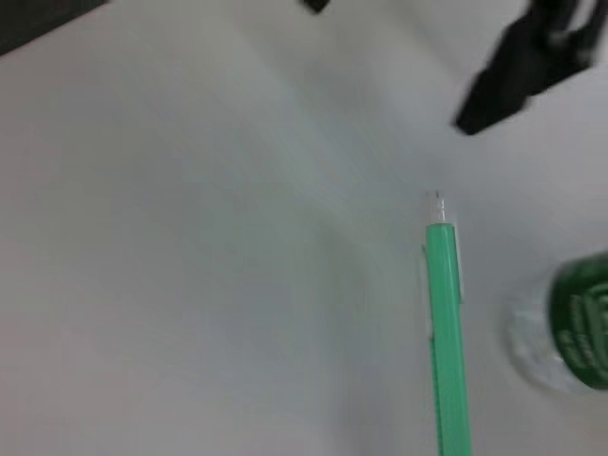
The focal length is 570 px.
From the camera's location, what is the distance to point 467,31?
0.32 meters

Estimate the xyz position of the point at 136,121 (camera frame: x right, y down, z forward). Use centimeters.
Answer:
(-6.6, -4.2, 22.1)

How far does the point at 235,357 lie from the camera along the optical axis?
212 millimetres

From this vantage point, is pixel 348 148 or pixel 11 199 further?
pixel 348 148

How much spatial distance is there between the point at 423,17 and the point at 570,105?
105 mm

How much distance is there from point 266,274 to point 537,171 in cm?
16.8

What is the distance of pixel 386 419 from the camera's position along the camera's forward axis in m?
0.23

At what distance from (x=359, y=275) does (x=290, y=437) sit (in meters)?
0.07

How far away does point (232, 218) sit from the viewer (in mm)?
227

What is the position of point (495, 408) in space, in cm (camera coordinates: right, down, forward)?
(8.1, 7.9, 25.5)

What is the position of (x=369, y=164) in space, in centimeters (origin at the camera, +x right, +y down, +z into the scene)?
(2.7, -3.0, 26.3)

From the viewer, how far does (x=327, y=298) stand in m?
0.23

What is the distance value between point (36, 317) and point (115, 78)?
9.4 centimetres

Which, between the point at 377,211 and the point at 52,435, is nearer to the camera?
the point at 52,435

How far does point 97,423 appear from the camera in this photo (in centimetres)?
18.7

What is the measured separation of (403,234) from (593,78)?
7.28 inches

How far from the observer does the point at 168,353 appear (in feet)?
0.66

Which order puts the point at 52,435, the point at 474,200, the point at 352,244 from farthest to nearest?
the point at 474,200, the point at 352,244, the point at 52,435

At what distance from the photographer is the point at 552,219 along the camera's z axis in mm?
304

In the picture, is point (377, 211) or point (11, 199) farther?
point (377, 211)

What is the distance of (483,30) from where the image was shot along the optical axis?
32.2cm

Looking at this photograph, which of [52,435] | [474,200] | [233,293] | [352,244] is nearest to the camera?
[52,435]

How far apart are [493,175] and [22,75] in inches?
8.52
